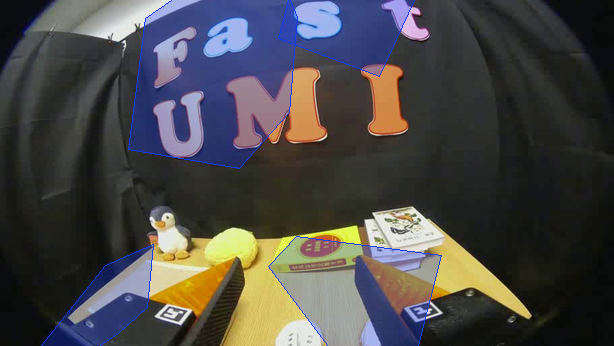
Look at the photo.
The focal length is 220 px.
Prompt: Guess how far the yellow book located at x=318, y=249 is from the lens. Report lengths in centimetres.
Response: It's 56.7 cm away.

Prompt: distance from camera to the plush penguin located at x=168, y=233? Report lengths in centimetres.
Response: Roughly 62.3 cm.

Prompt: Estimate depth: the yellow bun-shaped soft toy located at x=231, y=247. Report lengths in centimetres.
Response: Approximately 55.6 cm.

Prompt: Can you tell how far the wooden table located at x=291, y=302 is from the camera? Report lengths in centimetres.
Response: Maybe 42.0 cm.

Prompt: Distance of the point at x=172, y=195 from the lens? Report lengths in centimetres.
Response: Approximately 90.0 cm.

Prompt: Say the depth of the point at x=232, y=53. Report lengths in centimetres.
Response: Estimated at 73.5 cm.

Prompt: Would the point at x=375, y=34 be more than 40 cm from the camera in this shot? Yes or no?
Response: yes

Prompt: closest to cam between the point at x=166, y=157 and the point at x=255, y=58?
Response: Looks like the point at x=255, y=58.

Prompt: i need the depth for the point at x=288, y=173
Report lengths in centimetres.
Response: Estimated at 81.3 cm.

